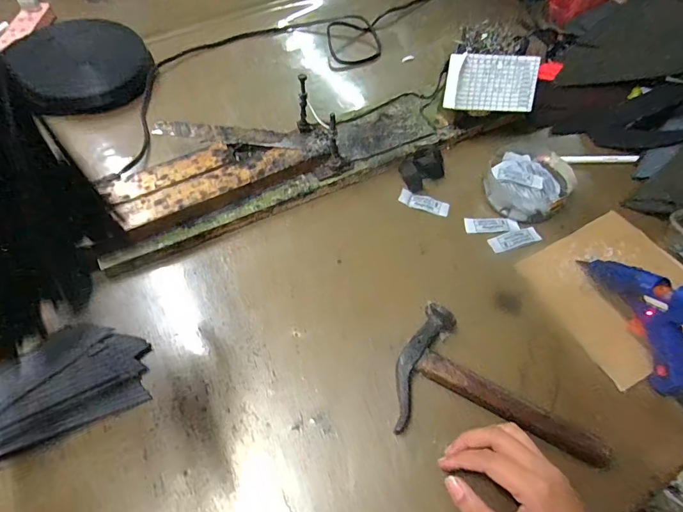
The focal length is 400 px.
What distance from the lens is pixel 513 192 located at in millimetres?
486

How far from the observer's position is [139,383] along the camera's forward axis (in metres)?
0.374

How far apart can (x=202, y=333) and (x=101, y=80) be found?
0.447 meters

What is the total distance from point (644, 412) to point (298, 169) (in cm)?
43.0

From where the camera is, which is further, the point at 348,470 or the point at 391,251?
the point at 391,251

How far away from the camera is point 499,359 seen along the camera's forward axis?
396 mm

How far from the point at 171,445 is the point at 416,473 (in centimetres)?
21.1

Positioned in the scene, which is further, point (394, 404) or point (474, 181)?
point (474, 181)

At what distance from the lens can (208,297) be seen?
0.423 meters

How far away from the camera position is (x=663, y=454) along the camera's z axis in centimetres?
35.7

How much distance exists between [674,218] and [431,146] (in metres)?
0.291

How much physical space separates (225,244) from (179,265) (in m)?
0.055

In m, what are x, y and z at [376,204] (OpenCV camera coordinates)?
(0.043, -0.063, 0.496)

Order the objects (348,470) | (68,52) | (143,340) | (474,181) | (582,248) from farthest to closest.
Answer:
1. (68,52)
2. (474,181)
3. (582,248)
4. (143,340)
5. (348,470)

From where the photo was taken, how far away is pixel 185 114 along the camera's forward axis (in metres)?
0.582

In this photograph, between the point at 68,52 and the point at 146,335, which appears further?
the point at 68,52

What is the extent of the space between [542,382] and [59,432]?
438 mm

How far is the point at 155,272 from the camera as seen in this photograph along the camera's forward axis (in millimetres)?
436

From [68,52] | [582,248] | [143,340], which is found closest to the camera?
[143,340]

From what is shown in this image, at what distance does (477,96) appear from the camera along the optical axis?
491 millimetres

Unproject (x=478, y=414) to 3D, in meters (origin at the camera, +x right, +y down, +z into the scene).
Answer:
(0.124, 0.143, 0.363)

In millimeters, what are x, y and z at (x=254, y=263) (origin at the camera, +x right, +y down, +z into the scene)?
(-98, 8, 450)

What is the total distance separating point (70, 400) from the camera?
0.363 metres
